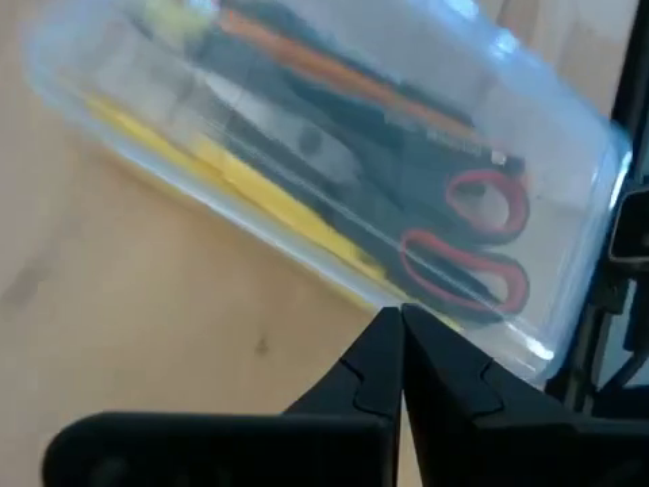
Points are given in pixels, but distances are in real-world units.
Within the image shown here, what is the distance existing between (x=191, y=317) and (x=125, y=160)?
0.068m

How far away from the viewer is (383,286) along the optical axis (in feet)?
0.650

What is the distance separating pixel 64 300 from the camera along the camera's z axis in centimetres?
16.4

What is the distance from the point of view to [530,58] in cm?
25.0

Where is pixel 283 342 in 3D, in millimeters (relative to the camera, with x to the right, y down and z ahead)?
(-17, 42, 185)

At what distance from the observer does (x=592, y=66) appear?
0.872ft

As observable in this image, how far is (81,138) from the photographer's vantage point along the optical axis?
175 millimetres

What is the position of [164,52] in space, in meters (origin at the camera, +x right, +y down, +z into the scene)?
(-0.068, -0.081, 0.189)

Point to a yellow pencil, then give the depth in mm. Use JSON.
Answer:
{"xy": [246, 190], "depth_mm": 190}

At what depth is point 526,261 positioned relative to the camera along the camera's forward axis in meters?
0.209

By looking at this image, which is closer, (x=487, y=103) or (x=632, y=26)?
(x=487, y=103)

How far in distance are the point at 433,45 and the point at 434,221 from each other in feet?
0.323

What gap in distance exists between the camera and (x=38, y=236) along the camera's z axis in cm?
16.5

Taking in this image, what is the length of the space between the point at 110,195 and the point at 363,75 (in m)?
0.127

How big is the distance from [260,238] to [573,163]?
0.595 feet

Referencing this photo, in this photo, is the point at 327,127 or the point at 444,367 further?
the point at 327,127

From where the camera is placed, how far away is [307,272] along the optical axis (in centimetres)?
19.3

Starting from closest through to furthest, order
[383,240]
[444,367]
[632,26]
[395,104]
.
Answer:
[444,367], [383,240], [395,104], [632,26]
